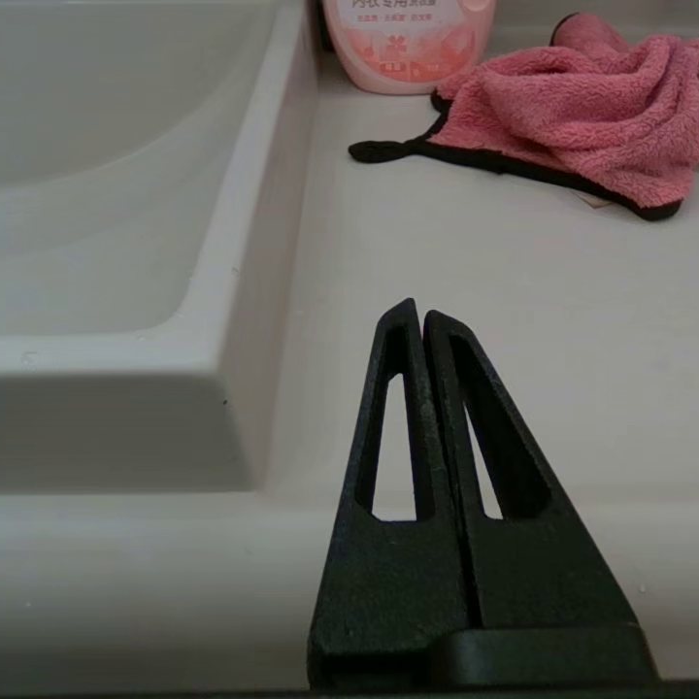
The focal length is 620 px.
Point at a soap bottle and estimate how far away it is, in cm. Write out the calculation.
Position in the image: (408, 40)
Opposite edges: (333, 47), (486, 47)
Span in the image = 486 − 333 = 153 px
Actual span ≈ 9.7 cm
Distance = focal length × actual span ÷ span in the image = 620 × 9.7 ÷ 153 = 39.3 cm
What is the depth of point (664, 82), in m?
0.300
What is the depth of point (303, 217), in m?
0.308
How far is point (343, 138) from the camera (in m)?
0.366
